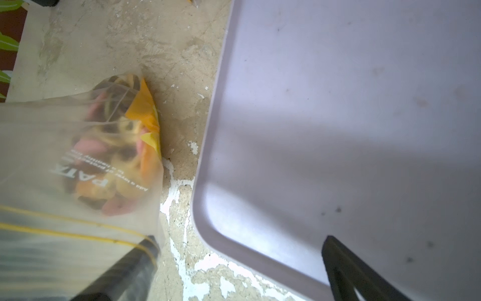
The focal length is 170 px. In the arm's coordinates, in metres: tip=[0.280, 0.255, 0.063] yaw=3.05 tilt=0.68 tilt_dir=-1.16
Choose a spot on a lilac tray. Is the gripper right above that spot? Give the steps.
Lilac tray: at (341, 145)
Going straight down, the gripper lands at: (262, 221)
Error right in the image ≈ 0.061 m
Error up in the image ≈ 0.057 m
Image right, in the arm's axes = (cos(yaw), sin(yaw)) = (cos(3.05), sin(3.05)) = (-0.996, 0.091)
Image up, in the arm's axes = (-sin(yaw), cos(yaw)) = (-0.091, -0.996)
Move = error right × image right + error up × image up = 0.061 × (-0.996, 0.091) + 0.057 × (-0.091, -0.996) = (-0.066, -0.051) m
Target = tip + move = (0.280, 0.255) + (-0.066, -0.051) = (0.214, 0.204) m
Length of the move = √((-0.066)² + (-0.051)²) = 0.083 m
Lined up (within 0.02 m)? 0.083 ≥ 0.02, so no
